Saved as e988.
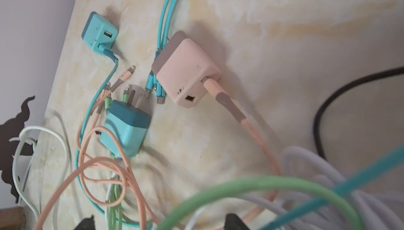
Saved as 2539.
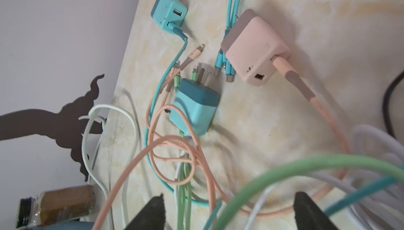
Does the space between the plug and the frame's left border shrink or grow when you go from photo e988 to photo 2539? grow
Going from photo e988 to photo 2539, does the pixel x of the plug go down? no
